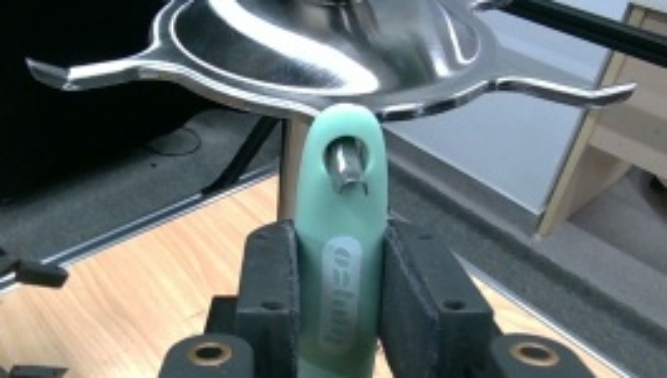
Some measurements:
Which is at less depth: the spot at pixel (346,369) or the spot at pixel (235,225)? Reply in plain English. That would be the spot at pixel (346,369).
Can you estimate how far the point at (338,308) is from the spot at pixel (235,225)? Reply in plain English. About 582 mm, straight-line.
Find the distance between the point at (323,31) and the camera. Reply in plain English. The camera is 119 mm from the point at (323,31).
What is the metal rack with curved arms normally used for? Hanging utensils
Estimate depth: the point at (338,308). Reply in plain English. The point at (338,308) sits about 103 mm away.
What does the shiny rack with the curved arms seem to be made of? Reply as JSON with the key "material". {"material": "metal"}
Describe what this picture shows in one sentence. A black robotic gripper holds a mint-green handle that is on a hook of a shiny metal rack, above a light wood-look tabletop.
